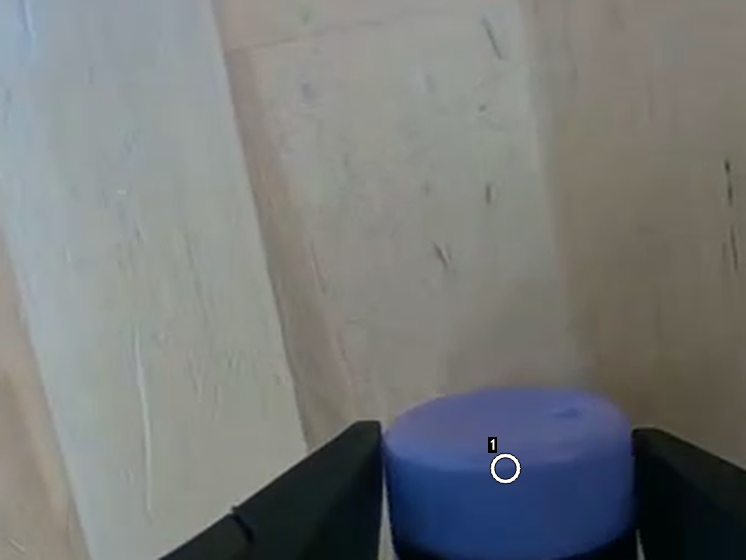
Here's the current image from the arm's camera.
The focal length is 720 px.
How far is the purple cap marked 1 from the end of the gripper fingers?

2.4 cm.

